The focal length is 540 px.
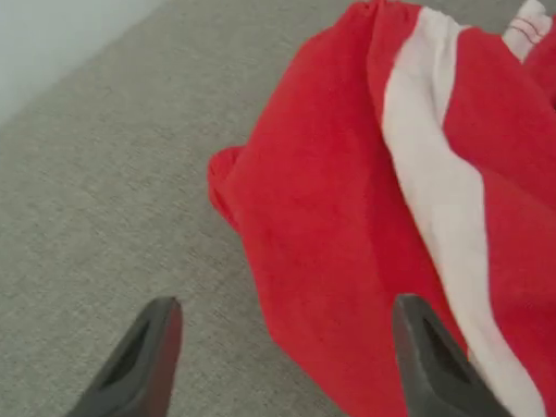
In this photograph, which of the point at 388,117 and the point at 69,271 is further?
the point at 69,271

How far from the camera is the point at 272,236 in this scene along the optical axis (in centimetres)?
19.9

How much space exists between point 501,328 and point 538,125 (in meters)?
0.080

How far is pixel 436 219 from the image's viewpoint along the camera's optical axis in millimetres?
173

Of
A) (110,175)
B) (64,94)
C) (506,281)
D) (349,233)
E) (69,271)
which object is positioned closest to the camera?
(506,281)

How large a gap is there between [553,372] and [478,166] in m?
0.069

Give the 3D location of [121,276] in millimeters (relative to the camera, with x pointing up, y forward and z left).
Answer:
(-32, 251, 73)

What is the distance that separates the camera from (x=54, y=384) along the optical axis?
0.221 m

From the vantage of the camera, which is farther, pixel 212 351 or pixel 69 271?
pixel 69 271

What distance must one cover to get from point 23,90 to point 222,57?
208 millimetres

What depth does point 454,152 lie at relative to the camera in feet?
0.629

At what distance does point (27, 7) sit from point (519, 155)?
39.1 cm

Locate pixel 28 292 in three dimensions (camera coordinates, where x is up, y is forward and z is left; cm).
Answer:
(-4.0, 25.4, 11.7)

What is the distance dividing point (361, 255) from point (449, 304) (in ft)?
0.111

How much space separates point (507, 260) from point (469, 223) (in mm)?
16

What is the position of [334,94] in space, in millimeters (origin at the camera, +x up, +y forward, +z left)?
(44, 210, -22)

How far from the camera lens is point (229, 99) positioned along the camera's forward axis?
0.322 meters

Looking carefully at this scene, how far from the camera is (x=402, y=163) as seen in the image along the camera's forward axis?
18.5cm

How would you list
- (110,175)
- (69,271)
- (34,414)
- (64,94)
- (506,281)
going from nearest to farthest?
(506,281), (34,414), (69,271), (110,175), (64,94)

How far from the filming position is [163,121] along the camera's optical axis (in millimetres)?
318

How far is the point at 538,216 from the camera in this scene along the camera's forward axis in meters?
0.165

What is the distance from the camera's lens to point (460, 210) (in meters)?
0.171
